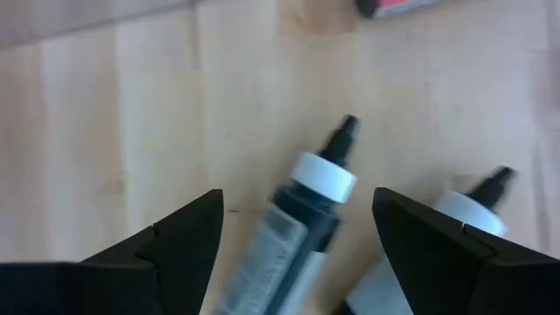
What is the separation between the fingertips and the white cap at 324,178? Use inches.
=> Approx. 0.8 in
